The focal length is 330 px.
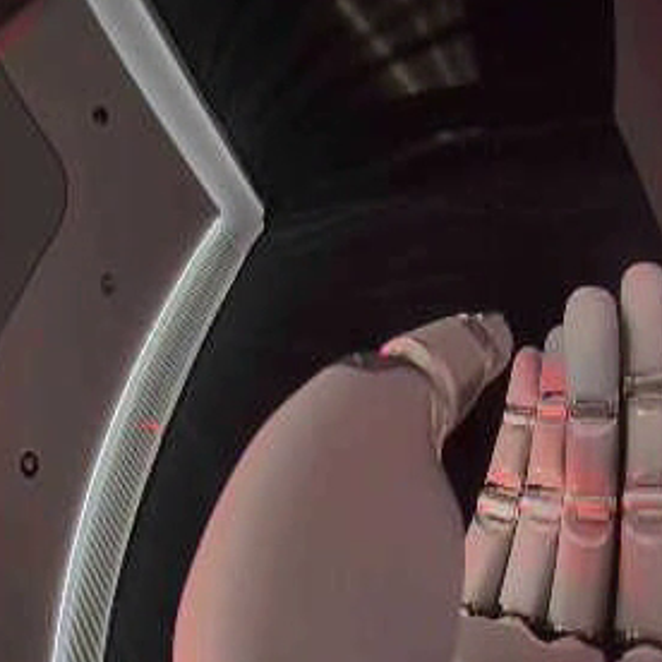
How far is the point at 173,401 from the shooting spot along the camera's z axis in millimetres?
1424

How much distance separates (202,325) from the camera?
158.8 cm

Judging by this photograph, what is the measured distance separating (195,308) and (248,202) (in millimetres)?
612

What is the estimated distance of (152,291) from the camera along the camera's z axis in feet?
5.021

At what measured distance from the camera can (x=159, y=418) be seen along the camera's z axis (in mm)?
1372

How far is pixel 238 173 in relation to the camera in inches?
75.71

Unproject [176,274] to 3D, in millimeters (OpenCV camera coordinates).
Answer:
(-780, -248, 1610)

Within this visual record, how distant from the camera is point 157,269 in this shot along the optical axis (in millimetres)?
1566

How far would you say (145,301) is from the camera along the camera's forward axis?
1500 mm

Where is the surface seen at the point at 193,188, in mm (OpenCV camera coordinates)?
(-780, -643, 1763)

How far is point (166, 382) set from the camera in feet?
4.697

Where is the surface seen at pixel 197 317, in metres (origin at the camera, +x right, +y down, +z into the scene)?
(-0.652, -0.071, 1.588)

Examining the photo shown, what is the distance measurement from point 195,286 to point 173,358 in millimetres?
307

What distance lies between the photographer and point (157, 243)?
1596mm
